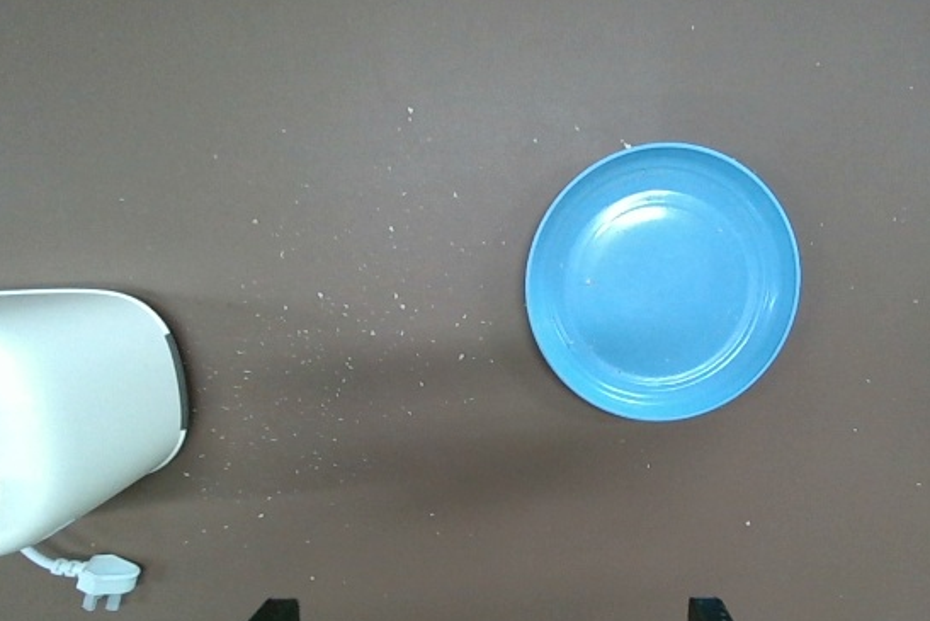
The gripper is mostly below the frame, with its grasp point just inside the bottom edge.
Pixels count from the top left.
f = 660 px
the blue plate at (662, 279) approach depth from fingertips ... 333 mm.
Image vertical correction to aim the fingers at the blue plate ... Up.
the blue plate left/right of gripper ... Right.
